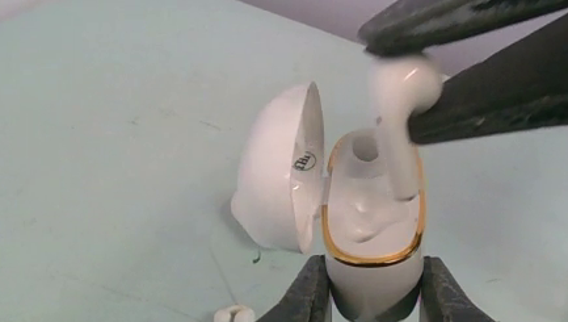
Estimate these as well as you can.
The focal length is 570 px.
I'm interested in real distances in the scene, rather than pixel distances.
point-to-point distance the spot at (429, 195)–the spot at (169, 189) = 230 millimetres
the spot at (154, 72) distance to camera = 654 millimetres
the spot at (403, 266) z-depth = 112 millimetres
range to the spot at (429, 195) = 508 millimetres
